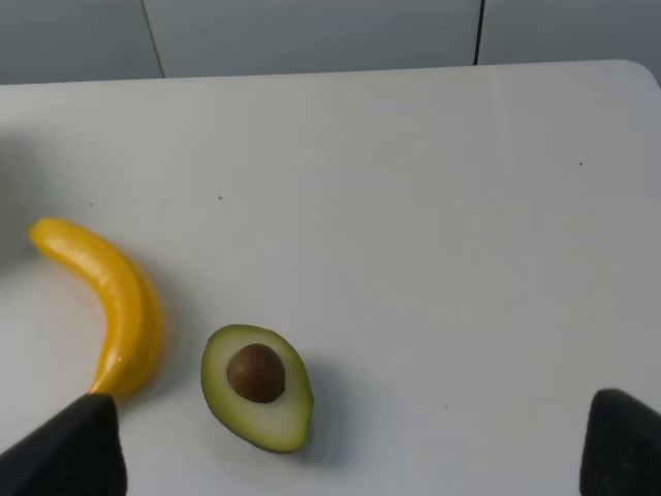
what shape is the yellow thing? long and curved
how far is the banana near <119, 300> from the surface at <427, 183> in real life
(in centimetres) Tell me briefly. Around 26.3 centimeters.
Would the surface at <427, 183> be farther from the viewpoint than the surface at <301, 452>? yes
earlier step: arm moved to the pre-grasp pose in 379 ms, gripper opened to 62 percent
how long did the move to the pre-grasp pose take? 379 ms
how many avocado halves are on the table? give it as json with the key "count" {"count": 1}
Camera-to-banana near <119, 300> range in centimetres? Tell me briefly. It's 41.7 centimeters away.
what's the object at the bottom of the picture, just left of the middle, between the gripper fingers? a halved avocado with its pit
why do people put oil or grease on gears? it cuts down friction and wear so the gears turn smoothly and last longer.
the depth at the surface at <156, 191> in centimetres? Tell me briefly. That's 52.7 centimeters.
